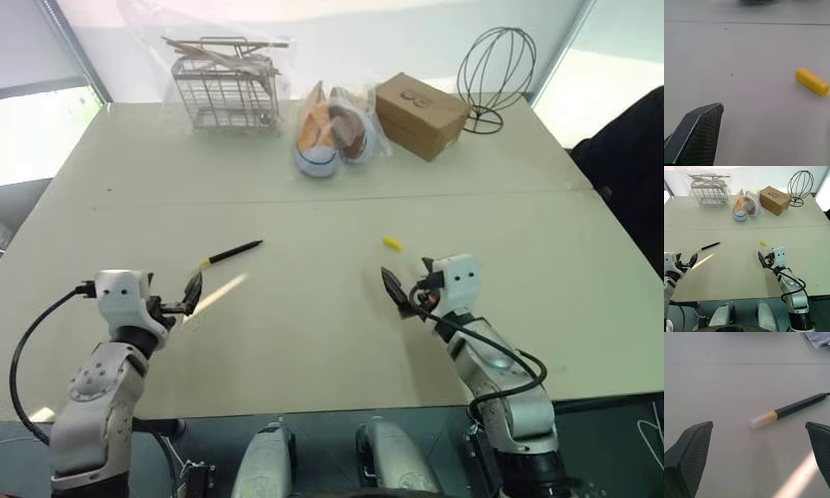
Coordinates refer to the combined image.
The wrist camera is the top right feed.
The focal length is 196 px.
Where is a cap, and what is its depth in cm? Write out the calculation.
Position in the image: (812, 81)
Edges: (796, 71), (828, 93)
Size in the image = √((828 - 796)² + (93 - 71)²) = 39 px
Actual size ≈ 3.6 cm
Distance from the camera = focal length · actual size / size in the image = 196 · 3.6 / 39 = 18.1 cm
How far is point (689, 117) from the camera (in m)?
0.074
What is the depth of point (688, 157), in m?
0.063
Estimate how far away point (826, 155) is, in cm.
12.4
